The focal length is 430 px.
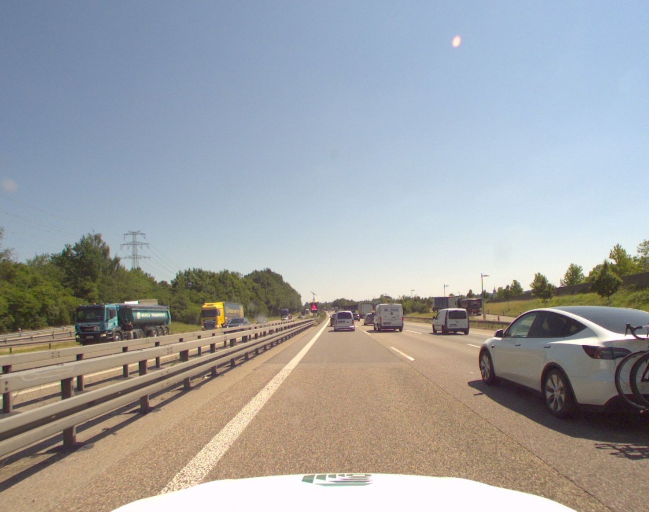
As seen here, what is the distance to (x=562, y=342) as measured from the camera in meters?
6.05

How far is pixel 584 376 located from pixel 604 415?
58 centimetres

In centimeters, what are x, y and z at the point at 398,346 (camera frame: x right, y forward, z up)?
(339, 1902, -411)

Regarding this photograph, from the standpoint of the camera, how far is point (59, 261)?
3130 inches

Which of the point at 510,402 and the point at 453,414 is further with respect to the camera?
the point at 510,402

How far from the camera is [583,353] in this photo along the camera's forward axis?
5.35m

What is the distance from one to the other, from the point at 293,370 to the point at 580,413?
7.68 metres

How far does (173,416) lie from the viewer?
6351 mm

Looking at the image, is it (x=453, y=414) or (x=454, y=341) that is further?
(x=454, y=341)

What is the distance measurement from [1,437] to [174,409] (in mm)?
3498

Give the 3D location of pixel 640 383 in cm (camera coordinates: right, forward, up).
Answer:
(351, 452, -140)

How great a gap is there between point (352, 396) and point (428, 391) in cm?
151

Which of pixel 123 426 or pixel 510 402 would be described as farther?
pixel 510 402

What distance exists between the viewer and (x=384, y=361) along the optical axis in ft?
43.8

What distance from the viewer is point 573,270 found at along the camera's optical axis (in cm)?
7242

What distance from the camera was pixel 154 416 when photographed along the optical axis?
6.33m

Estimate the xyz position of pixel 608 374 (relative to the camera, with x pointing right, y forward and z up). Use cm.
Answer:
(336, 484, -138)

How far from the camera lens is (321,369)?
11.7 m

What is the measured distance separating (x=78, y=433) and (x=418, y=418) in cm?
441

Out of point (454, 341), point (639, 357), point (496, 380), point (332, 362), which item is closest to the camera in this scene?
point (639, 357)

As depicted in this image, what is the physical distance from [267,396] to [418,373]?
169 inches

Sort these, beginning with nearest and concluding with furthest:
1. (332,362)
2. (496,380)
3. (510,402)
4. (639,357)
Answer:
(639,357), (510,402), (496,380), (332,362)

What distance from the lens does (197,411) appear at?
21.8 feet
